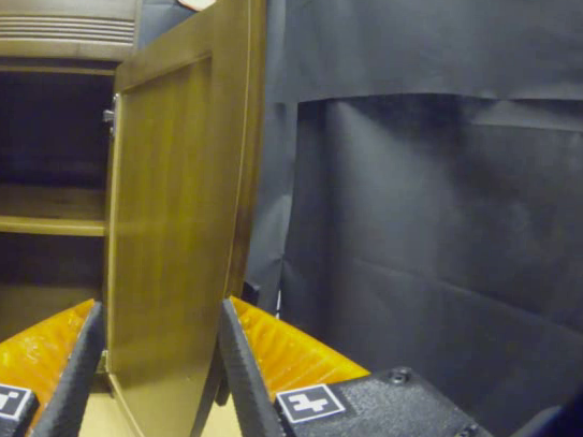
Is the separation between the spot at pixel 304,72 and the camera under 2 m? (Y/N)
Y
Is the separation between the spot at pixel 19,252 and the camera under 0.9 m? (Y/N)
Y
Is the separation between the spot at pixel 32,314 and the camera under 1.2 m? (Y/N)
Y
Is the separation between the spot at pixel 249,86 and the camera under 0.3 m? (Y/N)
Y
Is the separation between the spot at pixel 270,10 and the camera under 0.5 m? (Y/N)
N
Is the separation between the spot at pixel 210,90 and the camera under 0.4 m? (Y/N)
Y
